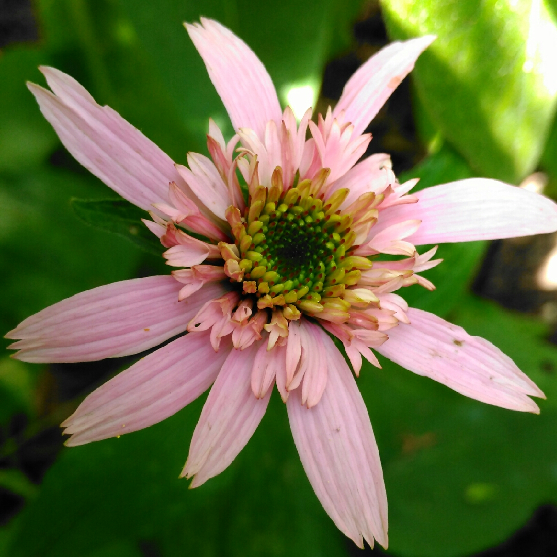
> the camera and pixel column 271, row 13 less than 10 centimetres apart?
No
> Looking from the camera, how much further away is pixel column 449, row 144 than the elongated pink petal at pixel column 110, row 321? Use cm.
5.5 centimetres
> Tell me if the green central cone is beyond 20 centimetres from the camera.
No
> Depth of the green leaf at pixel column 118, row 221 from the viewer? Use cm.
11.8 centimetres
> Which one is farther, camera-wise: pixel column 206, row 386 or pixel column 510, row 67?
Pixel column 510, row 67
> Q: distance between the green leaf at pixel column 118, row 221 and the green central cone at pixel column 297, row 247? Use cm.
3.2 centimetres
